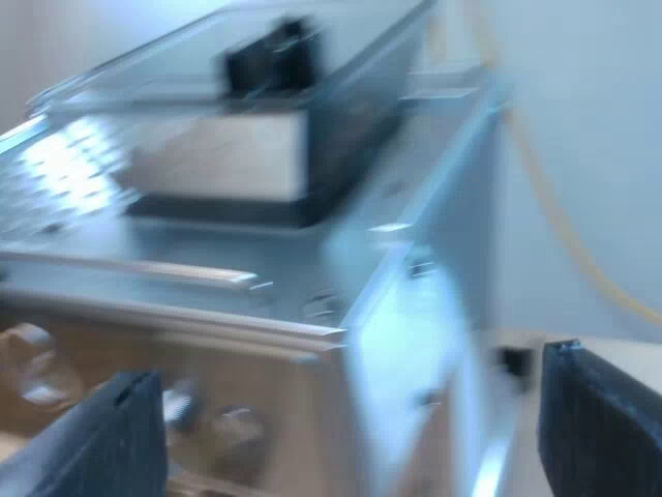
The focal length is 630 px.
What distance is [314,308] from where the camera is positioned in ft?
0.70

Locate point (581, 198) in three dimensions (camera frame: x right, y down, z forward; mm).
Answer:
(229, -59, 602)

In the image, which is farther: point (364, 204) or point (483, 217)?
point (483, 217)

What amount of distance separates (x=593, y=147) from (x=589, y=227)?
0.08 metres

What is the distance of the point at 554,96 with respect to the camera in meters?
0.56

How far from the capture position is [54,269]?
10.52 inches

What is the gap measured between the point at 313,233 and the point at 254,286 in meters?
0.04

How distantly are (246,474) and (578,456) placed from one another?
0.628 ft

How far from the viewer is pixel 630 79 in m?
0.53

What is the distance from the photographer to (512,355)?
23.57 inches

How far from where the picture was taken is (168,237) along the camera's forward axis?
27.9 centimetres

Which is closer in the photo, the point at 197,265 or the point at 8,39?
the point at 197,265

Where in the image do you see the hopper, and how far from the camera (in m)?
[341, 94], 0.269 m

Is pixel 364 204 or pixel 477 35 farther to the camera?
pixel 477 35

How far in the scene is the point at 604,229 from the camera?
60.9cm

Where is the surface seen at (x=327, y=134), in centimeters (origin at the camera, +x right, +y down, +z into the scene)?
(-0.5, -5.3, 26.7)

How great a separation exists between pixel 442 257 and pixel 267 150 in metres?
0.11

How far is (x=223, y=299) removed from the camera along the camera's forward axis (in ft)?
0.75
